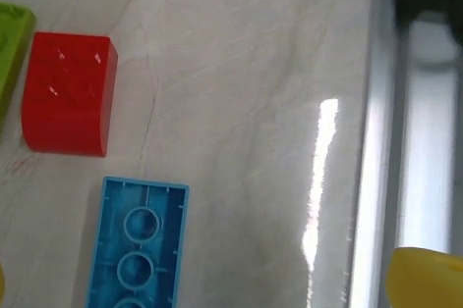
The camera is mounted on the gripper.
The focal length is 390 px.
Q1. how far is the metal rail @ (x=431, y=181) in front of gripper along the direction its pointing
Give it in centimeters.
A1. 6.9

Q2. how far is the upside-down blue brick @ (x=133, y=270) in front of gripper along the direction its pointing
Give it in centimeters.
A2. 3.3

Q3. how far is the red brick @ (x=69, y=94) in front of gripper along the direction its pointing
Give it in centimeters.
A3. 7.3

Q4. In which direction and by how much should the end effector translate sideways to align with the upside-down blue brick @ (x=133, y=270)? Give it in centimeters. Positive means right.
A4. -2.1

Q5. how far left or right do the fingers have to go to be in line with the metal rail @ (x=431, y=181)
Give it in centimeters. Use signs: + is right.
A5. 10.4

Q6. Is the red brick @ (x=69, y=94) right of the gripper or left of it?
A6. left

